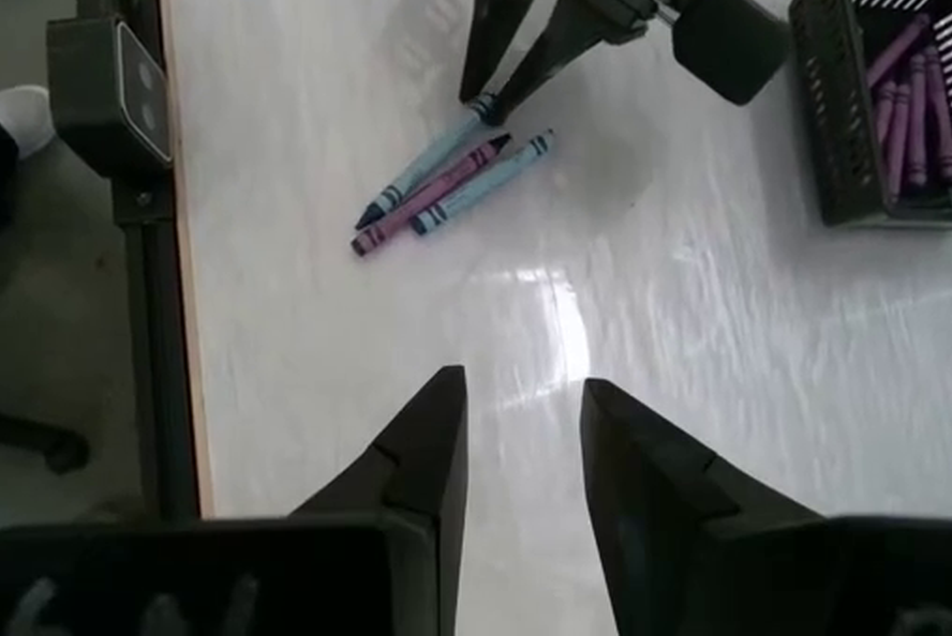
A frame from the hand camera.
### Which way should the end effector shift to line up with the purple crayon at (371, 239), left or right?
Left

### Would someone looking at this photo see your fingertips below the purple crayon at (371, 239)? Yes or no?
Yes

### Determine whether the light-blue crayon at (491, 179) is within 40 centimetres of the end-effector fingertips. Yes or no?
Yes

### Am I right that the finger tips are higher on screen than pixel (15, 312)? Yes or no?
No

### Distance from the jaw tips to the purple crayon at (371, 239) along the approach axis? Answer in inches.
6.5 inches

